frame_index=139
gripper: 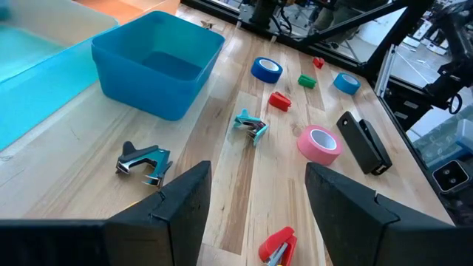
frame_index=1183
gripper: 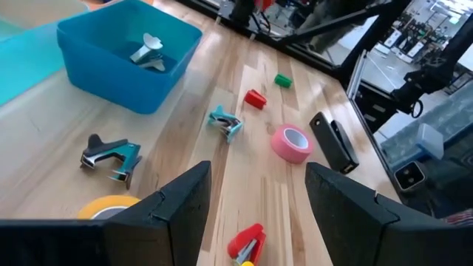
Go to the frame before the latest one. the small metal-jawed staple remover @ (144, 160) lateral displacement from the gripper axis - 104 millimetres left
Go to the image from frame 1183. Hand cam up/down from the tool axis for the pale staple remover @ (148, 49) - up
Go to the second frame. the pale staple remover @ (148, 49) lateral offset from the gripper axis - 146 millimetres left
